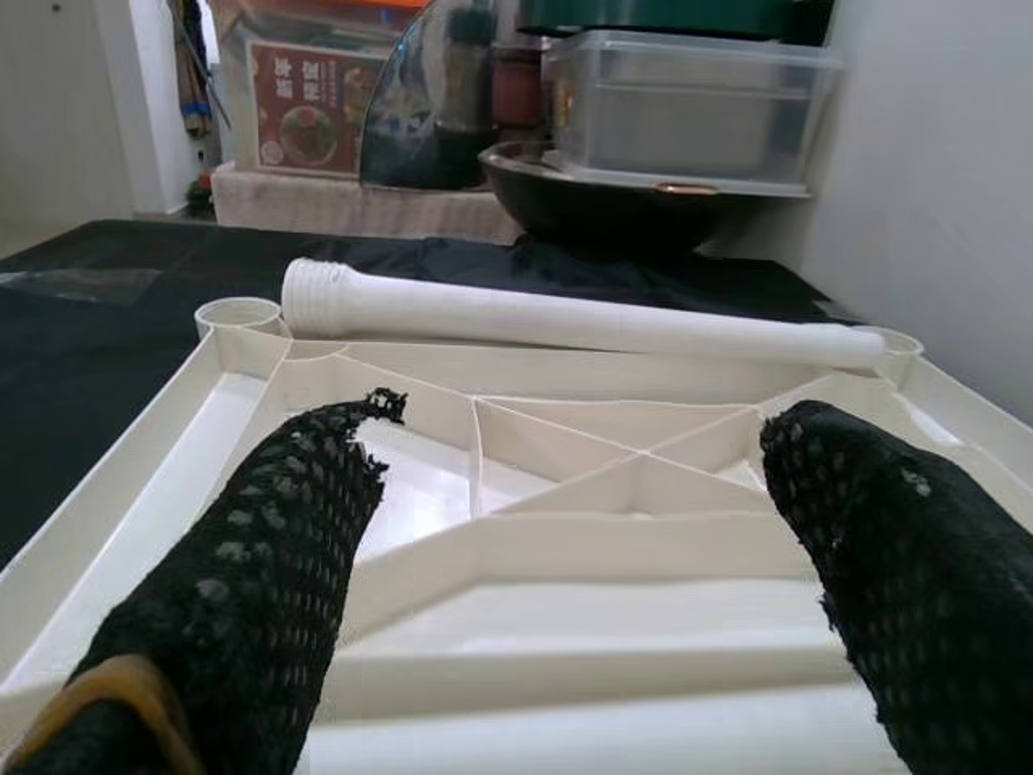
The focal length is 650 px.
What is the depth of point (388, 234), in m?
1.073
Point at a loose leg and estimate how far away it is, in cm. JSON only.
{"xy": [567, 320], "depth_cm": 44.0}
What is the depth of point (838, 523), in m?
0.083
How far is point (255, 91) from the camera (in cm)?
101.2
